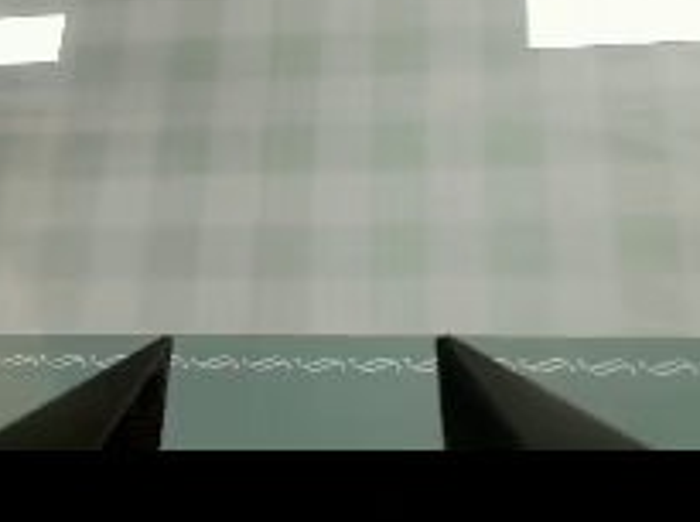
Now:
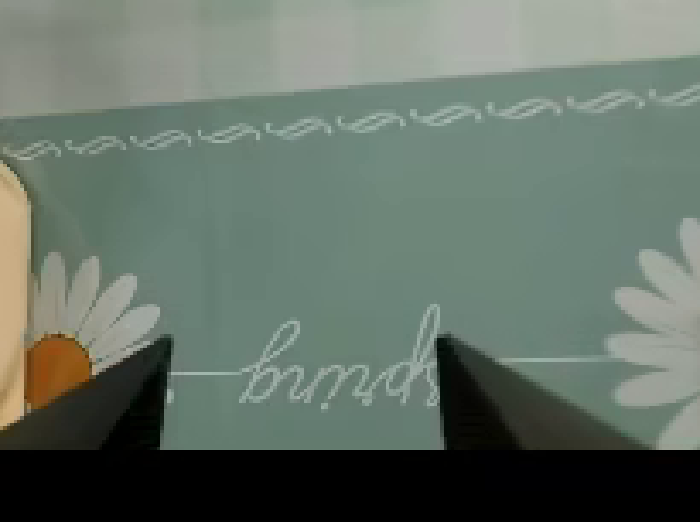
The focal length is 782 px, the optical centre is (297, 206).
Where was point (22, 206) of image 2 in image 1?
hidden
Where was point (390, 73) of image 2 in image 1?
[396, 311]
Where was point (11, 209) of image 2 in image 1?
hidden
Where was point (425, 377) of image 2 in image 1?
out of view
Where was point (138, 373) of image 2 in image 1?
on the gripper
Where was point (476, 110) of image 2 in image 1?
hidden
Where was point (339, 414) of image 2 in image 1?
out of view
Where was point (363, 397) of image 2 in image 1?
out of view
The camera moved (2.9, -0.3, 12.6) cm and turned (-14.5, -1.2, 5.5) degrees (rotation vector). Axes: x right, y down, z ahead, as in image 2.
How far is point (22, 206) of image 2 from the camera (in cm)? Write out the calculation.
Same point in image 1: hidden, so can't triangulate
Depth by eye ≈ 39.2 cm
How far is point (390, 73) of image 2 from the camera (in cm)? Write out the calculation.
Same point in image 1: (396, 311)
Lens distortion: small
Without the rotation = (396, 311) rotated by (14.5, 1.2, -5.5) degrees = (413, 102)
Parallax in y = 102 − 73 = 29 px
Pixels from centre = 102 − 206 = -104 px
Depth = (focal length × move down − pixels from centre × move ahead) / parallax = (782 × (-0.3) − (-104) × 12.6) / 29 = (-234.6 − (-1310.4)) / 29 = 1075.8 / 29 = 37.1 cm
